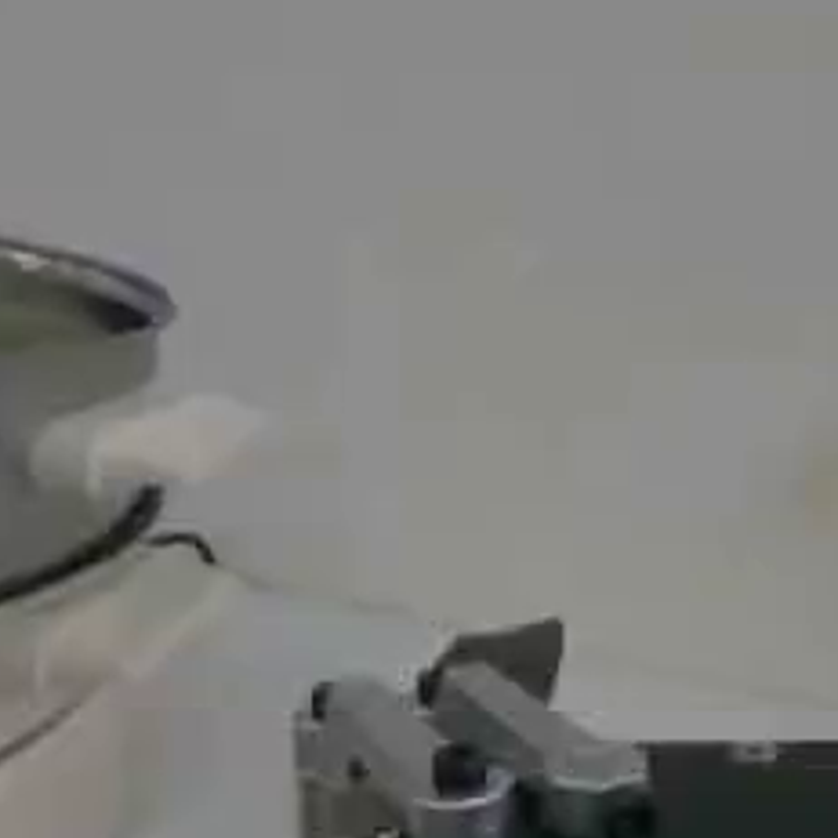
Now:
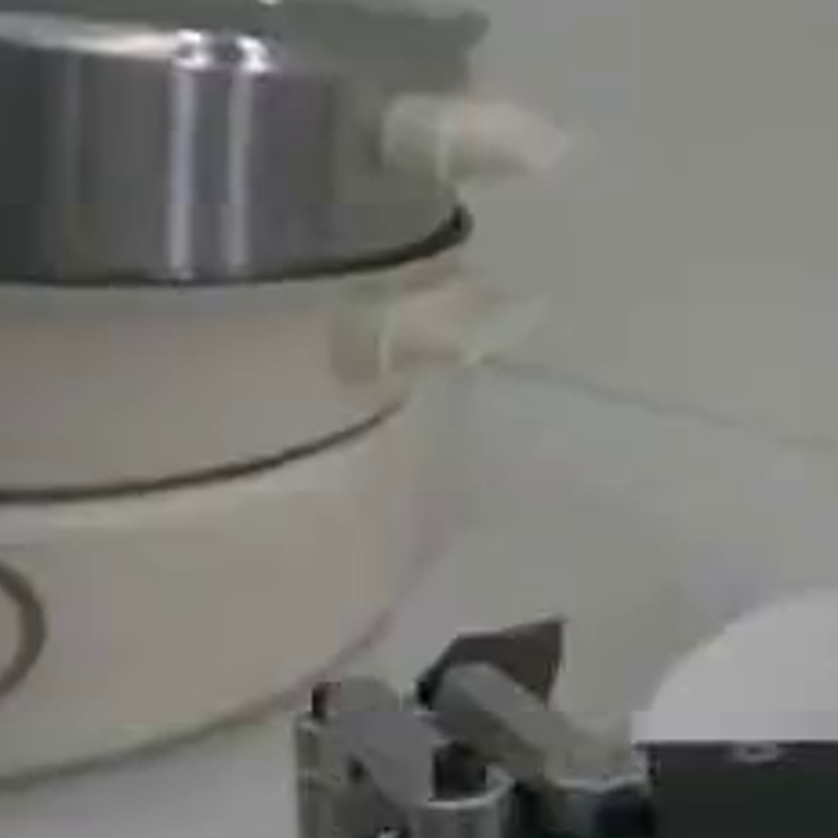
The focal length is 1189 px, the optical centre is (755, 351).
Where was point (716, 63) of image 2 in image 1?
[454, 287]
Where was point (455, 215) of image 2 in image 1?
[140, 507]
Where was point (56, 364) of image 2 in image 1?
out of view
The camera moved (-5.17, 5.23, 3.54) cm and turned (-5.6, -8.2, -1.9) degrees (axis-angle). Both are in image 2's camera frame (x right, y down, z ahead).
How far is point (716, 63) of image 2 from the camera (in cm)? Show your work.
In image 1: (454, 287)
Lens distortion: small
Without the rotation = (454, 287) rotated by (5.6, 8.2, 1.9) degrees = (632, 165)
Parallax in y = 165 - 63 = 102 px
Pixels from centre = 165 - 351 = -186 px
Depth = (focal length * move down - pixels from centre * move ahead) / parallax = (1189 * 5.23 - (-186) * 3.54) / 102 = (6218.47 - (-658.44)) / 102 = 6876.91 / 102 = 67.4 cm
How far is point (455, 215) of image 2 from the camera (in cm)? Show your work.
In image 1: (140, 507)
Lens distortion: small
Without the rotation = (140, 507) rotated by (5.6, 8.2, 1.9) degrees = (343, 368)
Parallax in y = 368 - 215 = 153 px
Pixels from centre = 368 - 351 = 17 px
Depth = (focal length * move down - pixels from centre * move ahead) / parallax = (1189 * 5.23 - 17 * 3.54) / 153 = (6218.47 - 60.18) / 153 = 6158.29 / 153 = 40.3 cm
